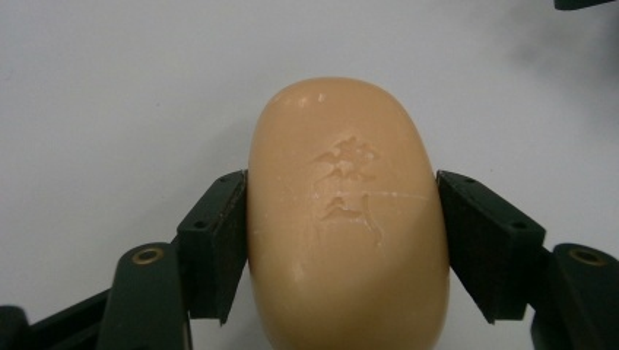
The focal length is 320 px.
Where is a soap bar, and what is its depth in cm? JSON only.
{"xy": [346, 241], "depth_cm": 7.6}
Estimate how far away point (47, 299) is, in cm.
11.8
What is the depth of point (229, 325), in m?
0.12
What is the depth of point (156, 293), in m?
0.06
